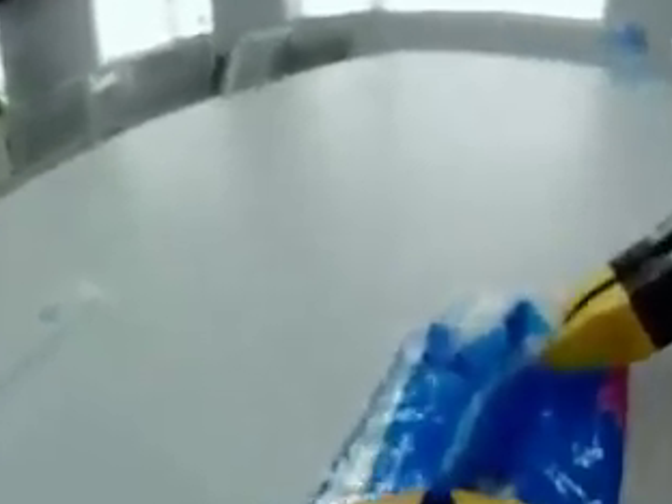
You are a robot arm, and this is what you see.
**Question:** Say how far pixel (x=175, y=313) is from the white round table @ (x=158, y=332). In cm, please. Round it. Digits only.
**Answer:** 2

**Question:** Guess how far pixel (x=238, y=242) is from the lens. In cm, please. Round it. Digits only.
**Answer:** 35

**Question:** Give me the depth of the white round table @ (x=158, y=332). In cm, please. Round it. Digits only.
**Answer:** 26

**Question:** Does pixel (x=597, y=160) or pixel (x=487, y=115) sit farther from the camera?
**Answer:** pixel (x=487, y=115)

